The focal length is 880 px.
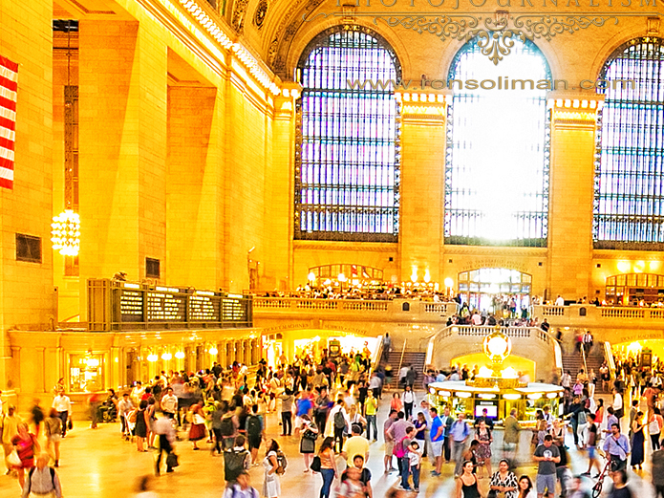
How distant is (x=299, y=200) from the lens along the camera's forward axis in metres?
49.4

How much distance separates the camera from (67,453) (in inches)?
676

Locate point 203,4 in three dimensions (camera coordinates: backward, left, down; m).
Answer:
(-33.90, 4.08, -8.22)

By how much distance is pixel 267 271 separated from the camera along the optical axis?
149 feet

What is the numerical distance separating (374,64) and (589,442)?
1450 inches

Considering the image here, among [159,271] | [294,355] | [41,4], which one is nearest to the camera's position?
[41,4]

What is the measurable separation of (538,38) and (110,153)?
25.8 metres

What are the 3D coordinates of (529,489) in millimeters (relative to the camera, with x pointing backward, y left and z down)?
(-8753, -2040, 2489)

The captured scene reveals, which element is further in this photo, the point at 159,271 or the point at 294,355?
the point at 294,355

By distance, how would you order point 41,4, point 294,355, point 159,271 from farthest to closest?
1. point 294,355
2. point 159,271
3. point 41,4

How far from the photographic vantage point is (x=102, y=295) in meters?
23.7

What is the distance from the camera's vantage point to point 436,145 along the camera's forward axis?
47.0 meters

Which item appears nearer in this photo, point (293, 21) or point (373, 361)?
point (373, 361)

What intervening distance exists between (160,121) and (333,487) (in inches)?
808

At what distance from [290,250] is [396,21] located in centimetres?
1280

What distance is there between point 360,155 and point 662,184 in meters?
16.1

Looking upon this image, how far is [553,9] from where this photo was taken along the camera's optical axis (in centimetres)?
4384

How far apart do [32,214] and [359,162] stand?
91.1ft

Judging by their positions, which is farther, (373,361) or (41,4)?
(373,361)

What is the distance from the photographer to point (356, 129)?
48689 millimetres

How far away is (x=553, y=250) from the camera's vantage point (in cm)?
4568

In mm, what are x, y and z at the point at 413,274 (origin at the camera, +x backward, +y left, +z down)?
(-46436, -4361, 1387)

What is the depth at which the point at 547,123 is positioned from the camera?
4686 cm
